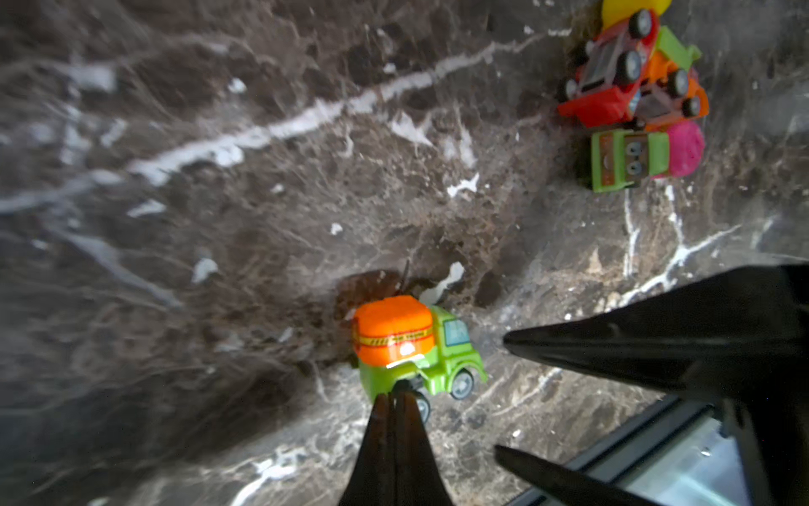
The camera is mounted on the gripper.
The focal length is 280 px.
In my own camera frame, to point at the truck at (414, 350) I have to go up.
